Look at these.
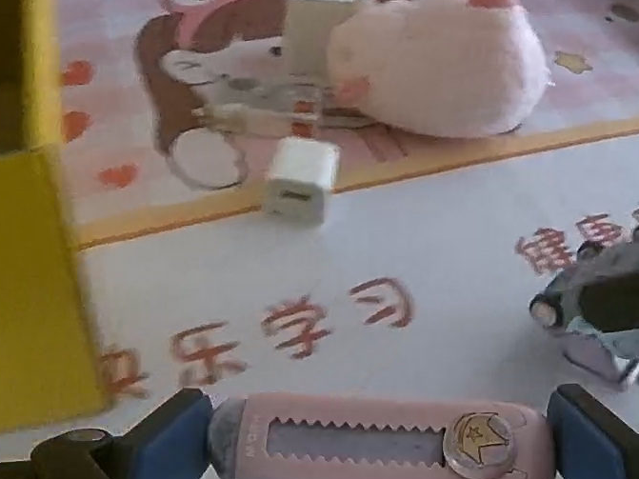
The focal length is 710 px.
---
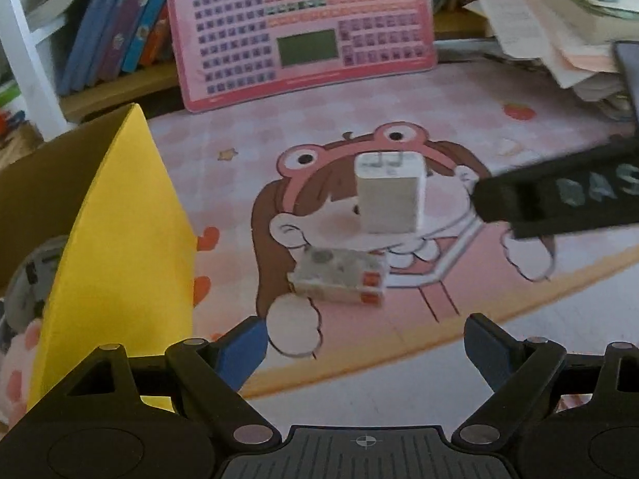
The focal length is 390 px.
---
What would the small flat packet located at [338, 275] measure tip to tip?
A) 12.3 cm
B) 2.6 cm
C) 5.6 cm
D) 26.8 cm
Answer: C) 5.6 cm
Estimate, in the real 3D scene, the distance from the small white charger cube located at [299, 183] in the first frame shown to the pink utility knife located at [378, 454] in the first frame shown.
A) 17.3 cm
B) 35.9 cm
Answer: A) 17.3 cm
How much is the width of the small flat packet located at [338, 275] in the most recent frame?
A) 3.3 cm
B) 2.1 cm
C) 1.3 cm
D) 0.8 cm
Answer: A) 3.3 cm
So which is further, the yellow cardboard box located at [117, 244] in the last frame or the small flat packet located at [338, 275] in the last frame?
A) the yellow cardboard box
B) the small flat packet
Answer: B) the small flat packet
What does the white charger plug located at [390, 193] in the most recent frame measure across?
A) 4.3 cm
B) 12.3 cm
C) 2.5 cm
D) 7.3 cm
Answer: A) 4.3 cm
